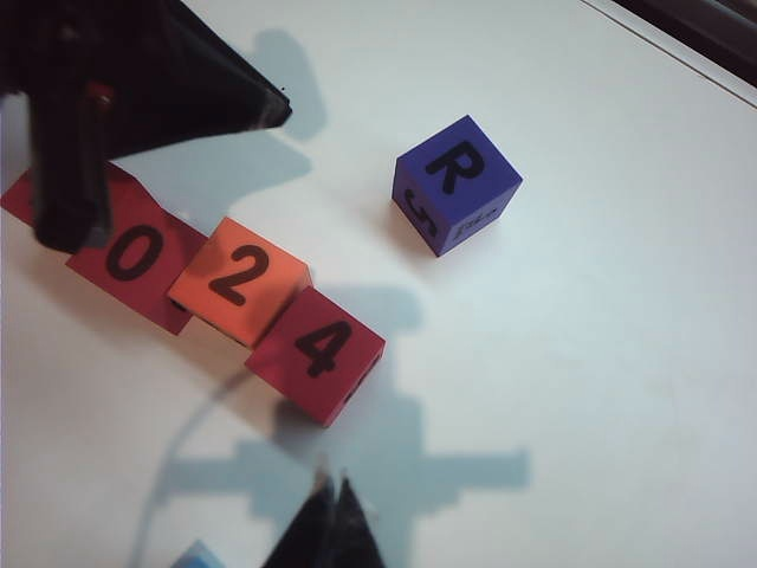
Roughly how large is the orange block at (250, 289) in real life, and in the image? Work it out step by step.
Physical size ≈ 5.2 cm
Opposite edges: (197, 254), (282, 311)
Size in the image = √((282 - 197)² + (311 - 254)²) = 102 px
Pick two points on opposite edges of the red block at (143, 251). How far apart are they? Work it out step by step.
Physical size ≈ 4.8 cm
Opposite edges: (115, 295), (168, 214)
Size in the image = √((168 - 115)² + (295 - 214)²) = 97 px
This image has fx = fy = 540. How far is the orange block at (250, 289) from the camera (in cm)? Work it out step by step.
Depth = focal length · physical size / size in the image = 540 · 5.2 / 102 = 27.5 cm
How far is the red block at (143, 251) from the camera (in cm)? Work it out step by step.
Depth = focal length · physical size / size in the image = 540 · 4.8 / 97 = 26.7 cm
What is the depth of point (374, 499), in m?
0.294
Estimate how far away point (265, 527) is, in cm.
28.7
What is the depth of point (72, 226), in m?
0.134
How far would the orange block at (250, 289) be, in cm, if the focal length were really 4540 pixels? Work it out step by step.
Depth = focal length · physical size / size in the image = 4540 · 5.2 / 102 = 231.5 cm
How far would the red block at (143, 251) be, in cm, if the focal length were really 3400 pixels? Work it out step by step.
Depth = focal length · physical size / size in the image = 3400 · 4.8 / 97 = 168.2 cm
